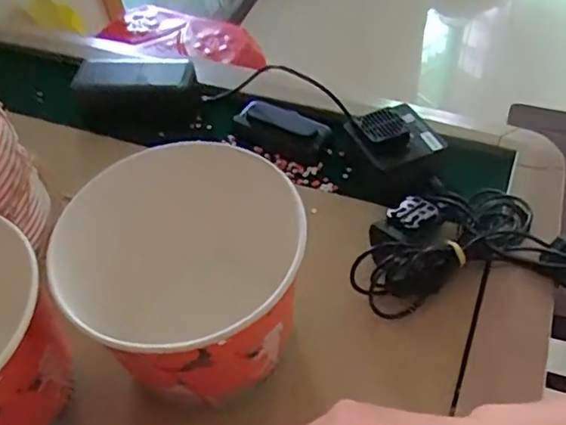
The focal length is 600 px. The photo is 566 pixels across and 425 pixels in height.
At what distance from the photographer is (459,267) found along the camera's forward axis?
0.494 m

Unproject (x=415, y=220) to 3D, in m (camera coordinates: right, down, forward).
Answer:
(0.110, 0.007, 0.499)

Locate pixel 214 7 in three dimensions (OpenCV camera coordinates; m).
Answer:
(-0.245, -0.729, 2.142)

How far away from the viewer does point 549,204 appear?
0.575 m

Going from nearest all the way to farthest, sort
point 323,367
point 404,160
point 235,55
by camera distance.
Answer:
point 323,367, point 404,160, point 235,55

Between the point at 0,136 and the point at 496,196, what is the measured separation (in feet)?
1.425

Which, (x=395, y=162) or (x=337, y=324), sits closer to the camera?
(x=337, y=324)

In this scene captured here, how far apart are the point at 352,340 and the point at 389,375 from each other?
0.132 ft

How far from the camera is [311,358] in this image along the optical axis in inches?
18.94

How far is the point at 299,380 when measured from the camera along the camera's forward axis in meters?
0.477

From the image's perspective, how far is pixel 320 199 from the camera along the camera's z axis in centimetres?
56.6

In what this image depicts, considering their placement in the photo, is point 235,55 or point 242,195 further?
point 235,55

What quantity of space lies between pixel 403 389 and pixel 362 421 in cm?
23.9

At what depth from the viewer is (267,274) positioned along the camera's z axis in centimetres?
45.2

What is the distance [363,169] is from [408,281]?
0.430ft

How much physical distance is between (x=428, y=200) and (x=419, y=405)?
172 mm

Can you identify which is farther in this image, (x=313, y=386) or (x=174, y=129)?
(x=174, y=129)

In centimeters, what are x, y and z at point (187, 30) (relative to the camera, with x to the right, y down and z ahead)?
(-17.2, -32.9, 108.8)

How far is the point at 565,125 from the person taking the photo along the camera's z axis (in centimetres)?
109.0

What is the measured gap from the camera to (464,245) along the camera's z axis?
0.496 meters

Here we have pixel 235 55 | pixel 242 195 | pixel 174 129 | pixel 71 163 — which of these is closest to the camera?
pixel 242 195

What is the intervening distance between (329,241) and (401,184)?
91 mm

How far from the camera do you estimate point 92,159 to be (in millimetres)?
622
